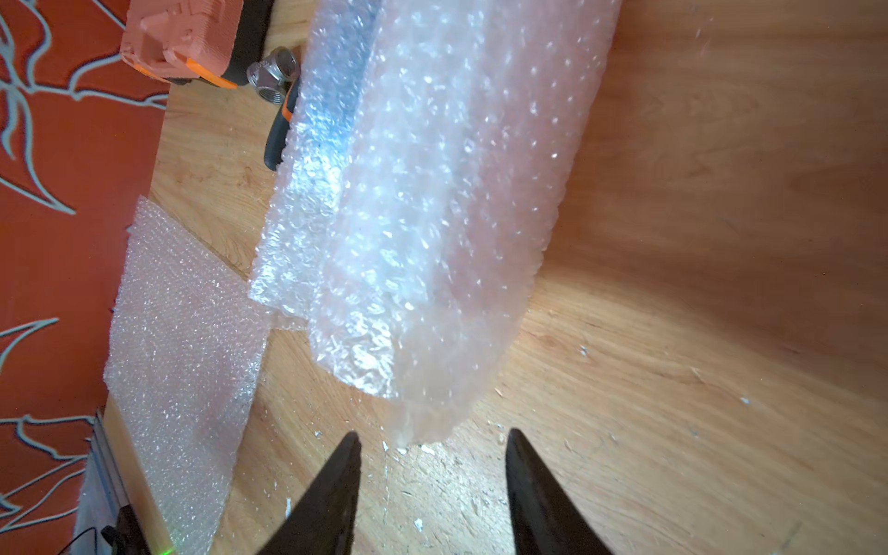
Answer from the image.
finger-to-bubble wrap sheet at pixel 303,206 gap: 140 mm
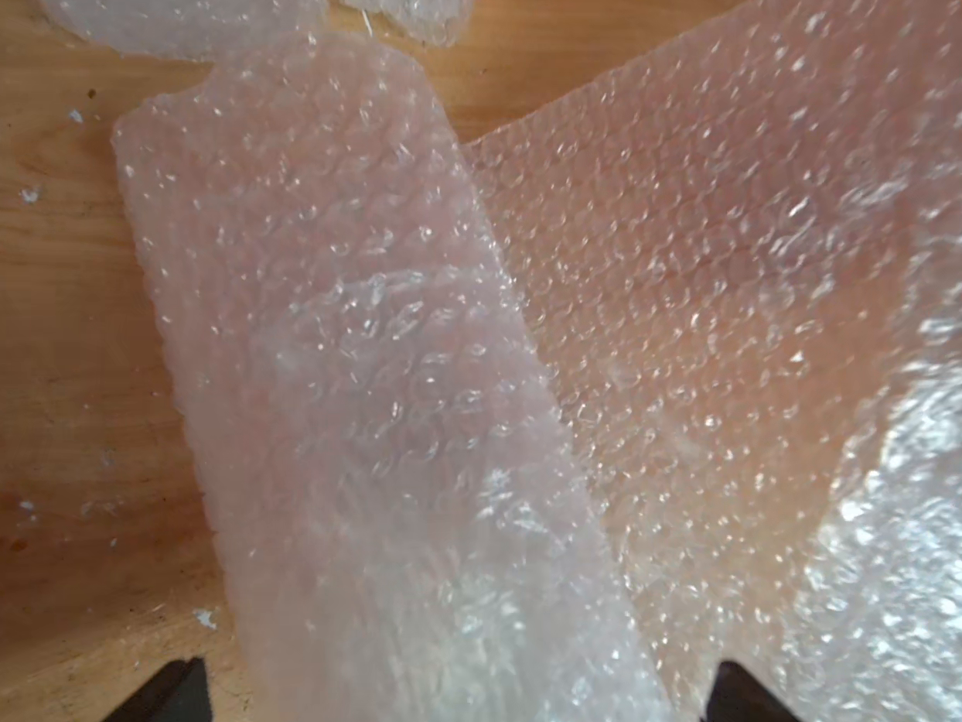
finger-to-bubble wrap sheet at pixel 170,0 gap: 196 mm
